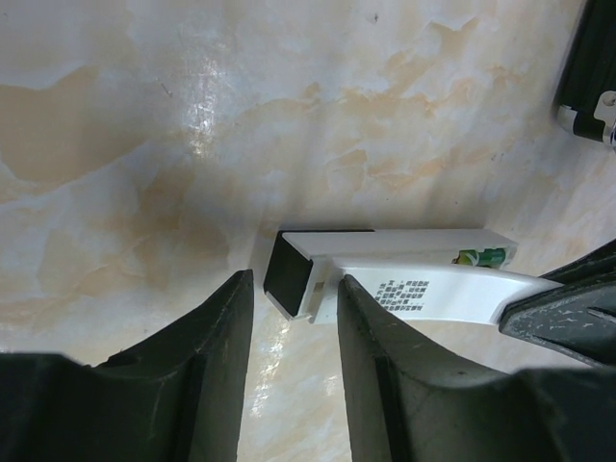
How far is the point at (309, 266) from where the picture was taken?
Approx. 148 millimeters

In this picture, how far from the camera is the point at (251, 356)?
Approx. 187 millimeters

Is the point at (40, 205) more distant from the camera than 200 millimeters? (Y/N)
N

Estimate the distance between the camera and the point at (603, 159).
Approx. 310 millimeters

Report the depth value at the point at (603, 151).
Approx. 304 millimeters

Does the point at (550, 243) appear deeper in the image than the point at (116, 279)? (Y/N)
Y

